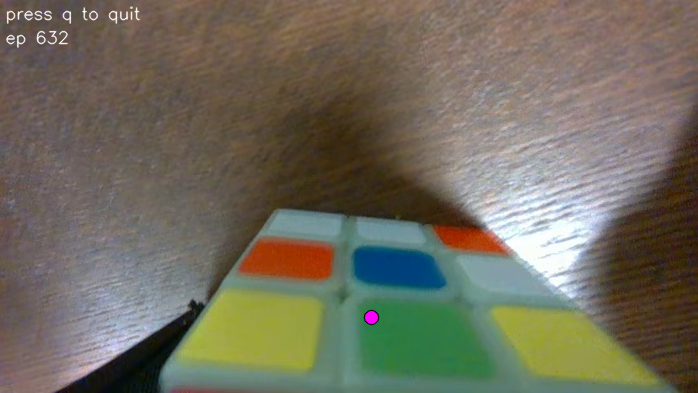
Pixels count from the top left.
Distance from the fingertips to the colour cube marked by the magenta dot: 4.8 cm.
